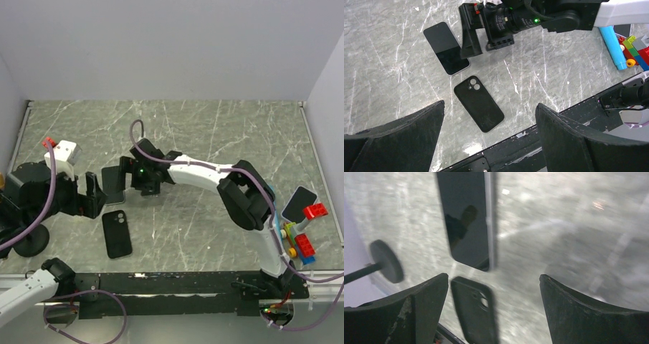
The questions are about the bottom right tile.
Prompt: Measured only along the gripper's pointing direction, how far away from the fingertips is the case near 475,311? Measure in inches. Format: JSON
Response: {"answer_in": 0.5}

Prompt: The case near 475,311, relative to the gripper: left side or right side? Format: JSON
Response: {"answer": "left"}

